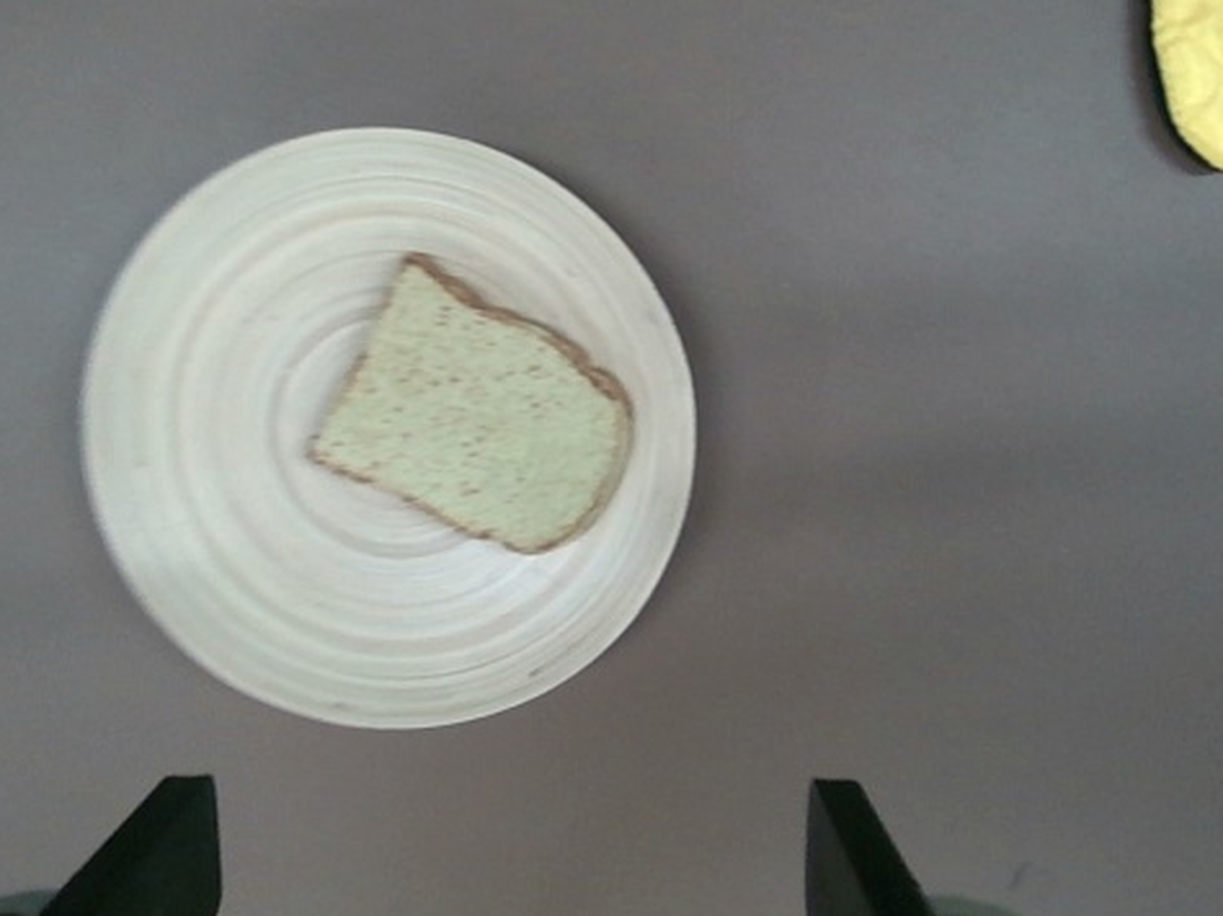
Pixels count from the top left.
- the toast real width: 14 centimeters.
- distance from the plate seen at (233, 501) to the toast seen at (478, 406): 14 centimeters.
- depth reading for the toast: 50 centimeters.
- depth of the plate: 52 centimeters.
